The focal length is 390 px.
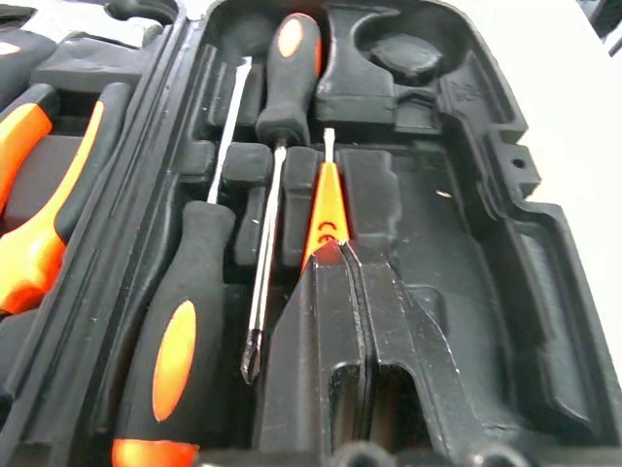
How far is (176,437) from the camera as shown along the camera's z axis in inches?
3.60

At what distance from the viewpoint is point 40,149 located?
0.148 meters

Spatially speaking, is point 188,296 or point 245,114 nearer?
point 188,296

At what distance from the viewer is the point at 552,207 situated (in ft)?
0.421

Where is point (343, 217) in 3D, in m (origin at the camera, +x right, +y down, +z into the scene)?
(0.011, -0.006, 0.131)

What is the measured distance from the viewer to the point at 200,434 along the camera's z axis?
9.6cm

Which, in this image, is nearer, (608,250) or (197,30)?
(608,250)

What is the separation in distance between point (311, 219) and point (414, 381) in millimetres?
81

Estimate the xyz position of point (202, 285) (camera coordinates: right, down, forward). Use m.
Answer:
(-0.031, 0.015, 0.112)

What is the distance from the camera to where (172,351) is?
0.100m

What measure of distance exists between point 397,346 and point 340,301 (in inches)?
0.66

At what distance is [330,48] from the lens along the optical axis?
0.600ft

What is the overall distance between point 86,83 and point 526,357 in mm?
199

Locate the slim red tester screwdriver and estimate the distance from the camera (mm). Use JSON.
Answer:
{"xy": [326, 204], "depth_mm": 130}

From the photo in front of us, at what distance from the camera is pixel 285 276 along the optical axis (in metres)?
0.126

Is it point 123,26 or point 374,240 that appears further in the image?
point 123,26

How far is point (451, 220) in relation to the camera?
149mm

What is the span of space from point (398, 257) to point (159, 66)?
12.9 cm
